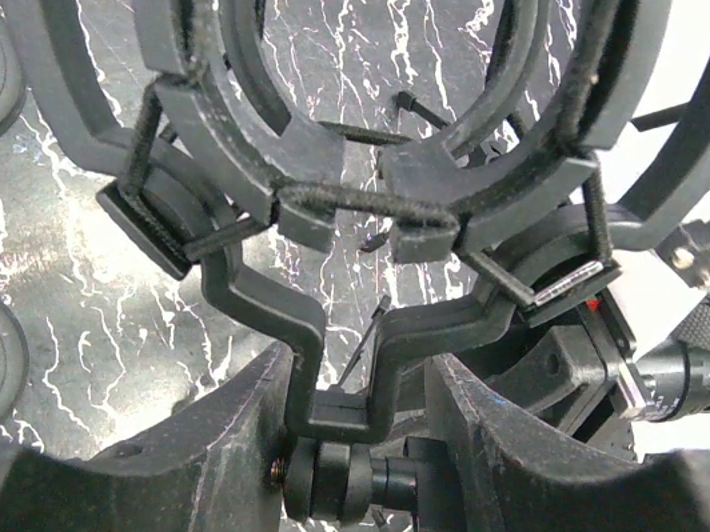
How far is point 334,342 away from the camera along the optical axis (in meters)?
0.460

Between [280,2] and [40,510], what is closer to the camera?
[40,510]

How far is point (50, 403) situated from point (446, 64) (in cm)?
47.1

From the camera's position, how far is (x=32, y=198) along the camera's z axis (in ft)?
1.145

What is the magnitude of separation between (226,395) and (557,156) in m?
0.077

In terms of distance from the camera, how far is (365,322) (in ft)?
1.570

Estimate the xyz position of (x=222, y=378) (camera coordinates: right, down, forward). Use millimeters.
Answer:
(-103, 87, 406)

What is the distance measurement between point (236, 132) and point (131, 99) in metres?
0.358

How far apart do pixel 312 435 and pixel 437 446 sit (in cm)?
2.0

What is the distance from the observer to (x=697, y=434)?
2.045ft

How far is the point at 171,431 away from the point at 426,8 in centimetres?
55.2

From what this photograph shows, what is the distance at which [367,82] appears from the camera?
49.7cm

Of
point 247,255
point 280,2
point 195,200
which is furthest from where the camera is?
point 280,2

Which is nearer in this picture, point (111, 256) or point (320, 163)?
point (320, 163)

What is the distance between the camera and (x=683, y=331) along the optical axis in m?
0.204

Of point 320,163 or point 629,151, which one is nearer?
point 320,163

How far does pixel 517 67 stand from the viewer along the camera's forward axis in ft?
0.271

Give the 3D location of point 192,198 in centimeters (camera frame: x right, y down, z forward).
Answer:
(-2.5, -1.0, 8.1)

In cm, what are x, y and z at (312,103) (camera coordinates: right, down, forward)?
(-3.7, -14.2, 46.5)

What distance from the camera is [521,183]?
7.5cm

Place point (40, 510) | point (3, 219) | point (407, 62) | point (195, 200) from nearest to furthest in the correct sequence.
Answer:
point (40, 510) → point (195, 200) → point (3, 219) → point (407, 62)

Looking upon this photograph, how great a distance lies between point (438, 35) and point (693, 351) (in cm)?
44.2

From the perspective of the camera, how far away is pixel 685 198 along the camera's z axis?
0.076 meters
